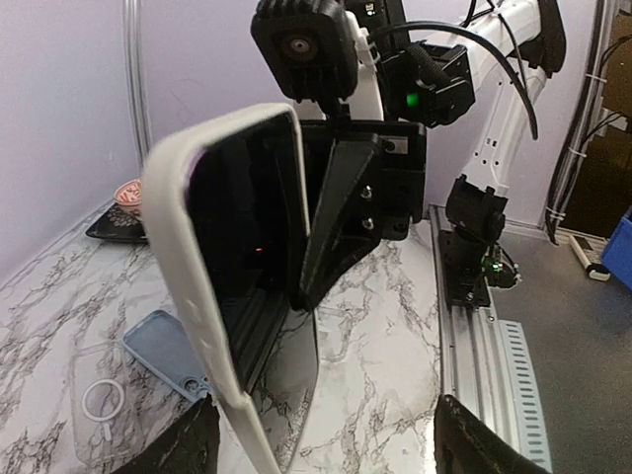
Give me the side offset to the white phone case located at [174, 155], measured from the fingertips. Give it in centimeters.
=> left: 3.1 cm
